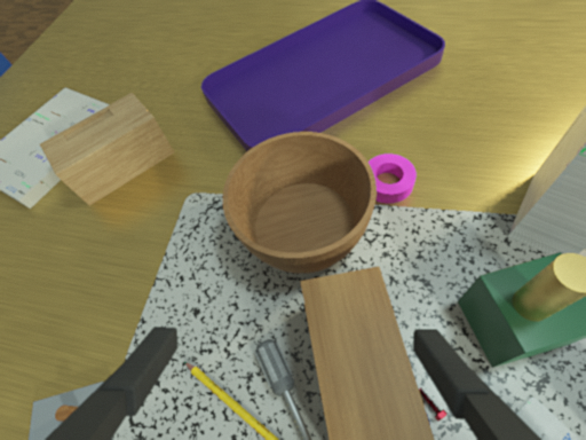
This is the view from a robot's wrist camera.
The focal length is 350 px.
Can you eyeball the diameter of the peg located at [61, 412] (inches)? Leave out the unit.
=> 0.5
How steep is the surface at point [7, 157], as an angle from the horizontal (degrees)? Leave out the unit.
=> 0
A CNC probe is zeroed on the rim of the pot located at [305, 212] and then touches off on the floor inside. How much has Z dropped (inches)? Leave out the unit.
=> 2.7
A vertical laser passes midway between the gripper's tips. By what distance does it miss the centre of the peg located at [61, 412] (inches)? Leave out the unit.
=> 8.9
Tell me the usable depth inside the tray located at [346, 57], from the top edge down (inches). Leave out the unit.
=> 0.8
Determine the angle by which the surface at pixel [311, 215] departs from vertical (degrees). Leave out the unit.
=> 90
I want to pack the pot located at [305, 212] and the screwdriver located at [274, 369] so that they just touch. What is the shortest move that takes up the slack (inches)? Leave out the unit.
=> 2.6
